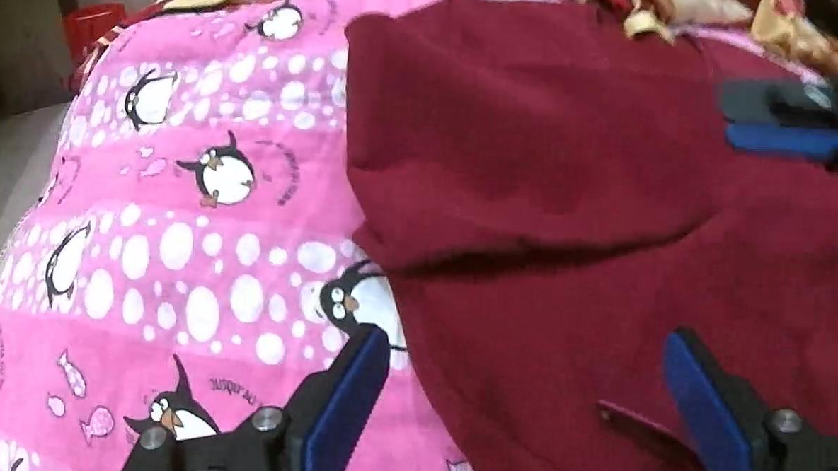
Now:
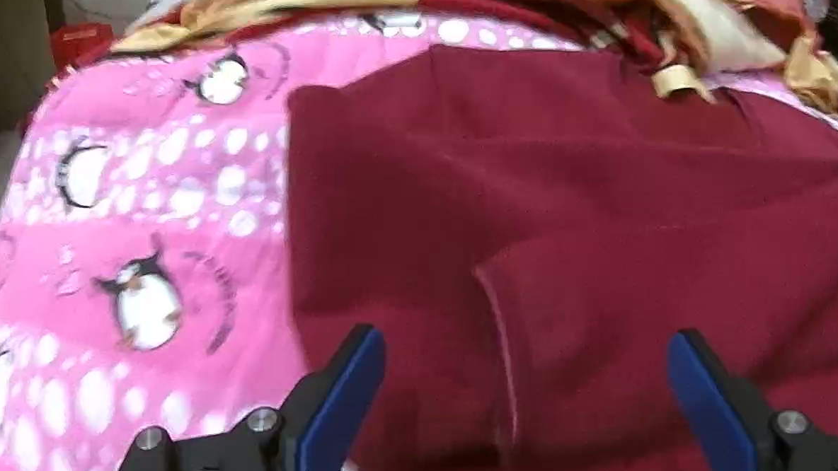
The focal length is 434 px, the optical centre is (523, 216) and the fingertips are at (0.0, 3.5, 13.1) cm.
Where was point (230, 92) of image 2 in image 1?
[288, 31]
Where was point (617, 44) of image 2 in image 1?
out of view
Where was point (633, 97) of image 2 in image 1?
[607, 36]
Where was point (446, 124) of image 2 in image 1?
[461, 48]
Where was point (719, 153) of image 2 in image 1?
[672, 75]
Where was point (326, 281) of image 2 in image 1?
[377, 145]
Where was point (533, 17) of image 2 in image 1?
out of view
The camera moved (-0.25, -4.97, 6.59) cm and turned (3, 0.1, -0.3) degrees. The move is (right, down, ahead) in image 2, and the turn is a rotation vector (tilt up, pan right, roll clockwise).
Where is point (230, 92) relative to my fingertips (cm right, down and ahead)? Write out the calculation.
Match in image 1: (288, 31)
Lens distortion: too large to triangulate
Estimated depth ≈ 19.3 cm
Right of the camera ≈ -16.2 cm
Down from the camera ≈ -6.8 cm
Offset = (right, down, depth) - fingertips = (-16.2, -6.8, 19.3) - (0.0, 3.5, 13.1) = (-16.2, -10.3, 6.2) cm
Is that point where the fingertips would close? no
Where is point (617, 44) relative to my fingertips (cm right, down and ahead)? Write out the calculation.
Match in image 1: out of view, so can't triangulate
Estimated depth ≈ 28.3 cm
Right of the camera ≈ 6.6 cm
Down from the camera ≈ -12.1 cm
Offset = (right, down, depth) - fingertips = (6.6, -12.1, 28.3) - (0.0, 3.5, 13.1) = (6.6, -15.6, 15.2) cm
Is that point where the fingertips would close? no
